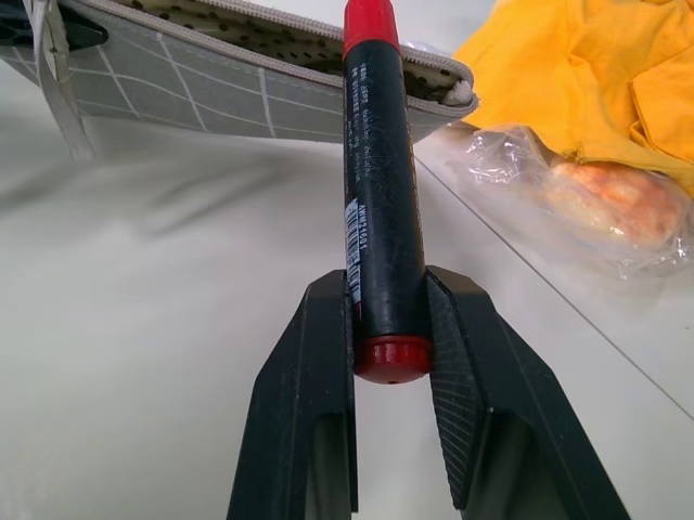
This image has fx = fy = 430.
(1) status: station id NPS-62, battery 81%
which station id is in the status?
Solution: the station id is NPS-62.
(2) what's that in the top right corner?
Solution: it's a crumpled piece of yellow-orange fabric.
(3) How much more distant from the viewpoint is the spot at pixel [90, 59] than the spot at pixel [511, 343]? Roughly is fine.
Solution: It's 0.11 meters deeper.
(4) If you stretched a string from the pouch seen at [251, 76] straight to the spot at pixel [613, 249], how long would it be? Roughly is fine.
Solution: roughly 0.25 meters
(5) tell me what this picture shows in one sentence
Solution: a dark gripper is holding a black marker with red ends over a white surface, with an open grey zip pouch, some yellow-orange fabric and a clear plastic bag of food-looking stuff behind it.
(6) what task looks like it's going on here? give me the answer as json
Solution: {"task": "holding a marker with the gripper near an open zip pouch, maybe to put it in or after taking it out"}
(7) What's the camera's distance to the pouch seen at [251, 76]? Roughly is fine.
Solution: 0.16 meters from the camera.
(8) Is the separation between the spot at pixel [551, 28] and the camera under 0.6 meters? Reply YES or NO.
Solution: YES
